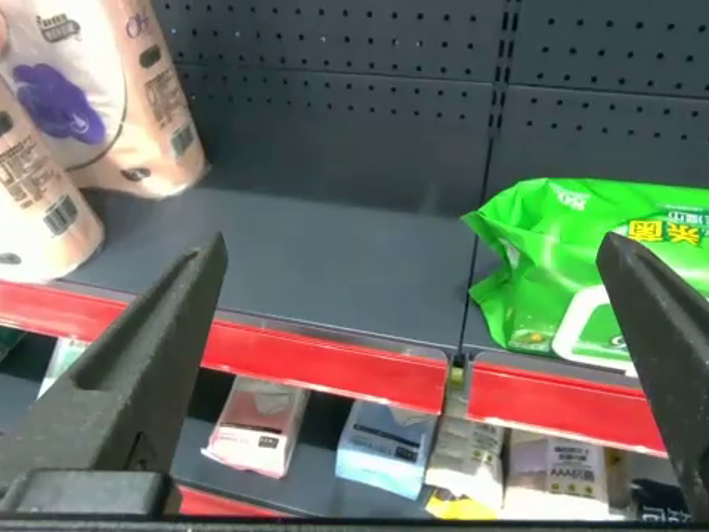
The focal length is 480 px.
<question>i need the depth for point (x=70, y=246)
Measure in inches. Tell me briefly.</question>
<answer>Point (x=70, y=246) sits about 15 inches away.</answer>
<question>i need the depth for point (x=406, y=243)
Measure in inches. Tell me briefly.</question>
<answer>Point (x=406, y=243) sits about 15 inches away.</answer>
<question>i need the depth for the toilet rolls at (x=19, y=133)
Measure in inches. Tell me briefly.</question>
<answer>The toilet rolls at (x=19, y=133) sits about 13 inches away.</answer>
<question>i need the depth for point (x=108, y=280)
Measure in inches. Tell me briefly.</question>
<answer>Point (x=108, y=280) sits about 15 inches away.</answer>
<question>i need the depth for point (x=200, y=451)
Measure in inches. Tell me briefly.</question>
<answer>Point (x=200, y=451) sits about 28 inches away.</answer>
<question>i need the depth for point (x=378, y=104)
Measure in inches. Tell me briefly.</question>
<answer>Point (x=378, y=104) sits about 20 inches away.</answer>
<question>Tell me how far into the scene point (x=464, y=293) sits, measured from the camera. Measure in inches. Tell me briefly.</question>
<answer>Around 14 inches.</answer>
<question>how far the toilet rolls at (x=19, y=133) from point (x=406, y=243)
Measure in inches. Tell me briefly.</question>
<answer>Around 11 inches.</answer>
